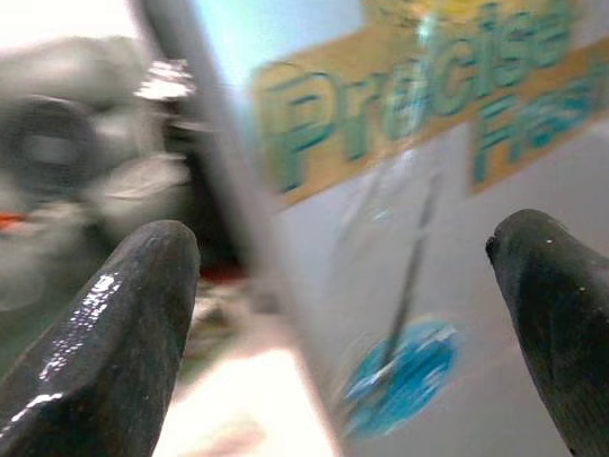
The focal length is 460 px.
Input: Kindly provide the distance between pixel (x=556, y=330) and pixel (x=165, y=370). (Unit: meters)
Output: 0.066
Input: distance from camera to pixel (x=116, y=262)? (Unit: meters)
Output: 0.079
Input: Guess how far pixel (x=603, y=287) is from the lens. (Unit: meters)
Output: 0.065
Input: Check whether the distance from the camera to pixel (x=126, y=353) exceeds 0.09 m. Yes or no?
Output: no
